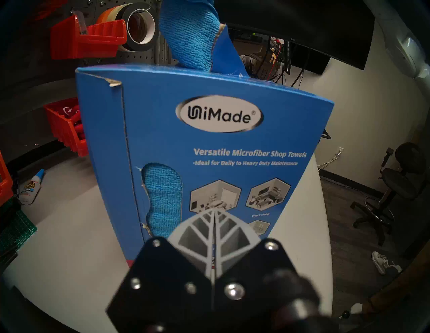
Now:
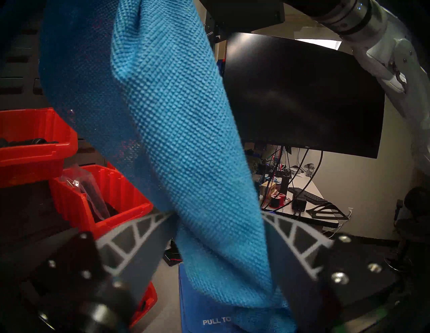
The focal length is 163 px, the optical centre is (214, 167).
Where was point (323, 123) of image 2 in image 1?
[310, 19]
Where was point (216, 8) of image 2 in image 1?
out of view
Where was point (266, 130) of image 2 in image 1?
[252, 16]
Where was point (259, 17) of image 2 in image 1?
out of view
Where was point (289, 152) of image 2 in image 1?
[288, 73]
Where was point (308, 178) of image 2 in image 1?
hidden
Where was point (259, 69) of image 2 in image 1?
out of view
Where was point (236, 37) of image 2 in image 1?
out of view
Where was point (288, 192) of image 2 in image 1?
hidden
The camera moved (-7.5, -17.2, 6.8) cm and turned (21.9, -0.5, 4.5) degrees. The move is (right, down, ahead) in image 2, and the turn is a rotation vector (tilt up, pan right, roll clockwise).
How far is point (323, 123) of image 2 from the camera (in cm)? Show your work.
Same point in image 1: (310, 19)
Lens distortion: too large to triangulate
Estimated depth ≈ 50.9 cm
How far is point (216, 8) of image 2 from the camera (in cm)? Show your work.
Same point in image 1: out of view, so can't triangulate
Estimated depth ≈ 54.8 cm
